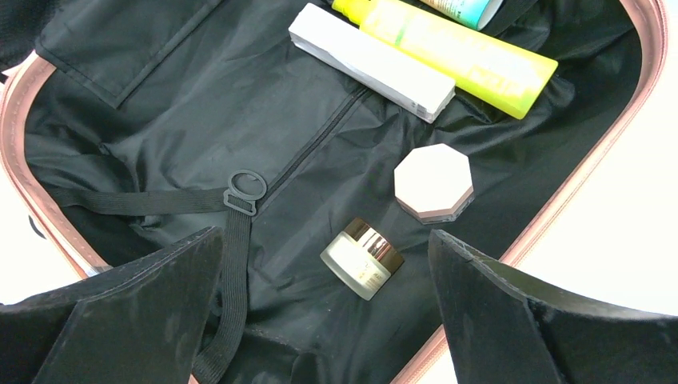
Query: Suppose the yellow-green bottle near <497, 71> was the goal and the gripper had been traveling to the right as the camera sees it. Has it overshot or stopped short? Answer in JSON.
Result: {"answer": "stopped short"}
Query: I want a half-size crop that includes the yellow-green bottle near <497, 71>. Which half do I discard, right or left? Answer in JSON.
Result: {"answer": "left"}
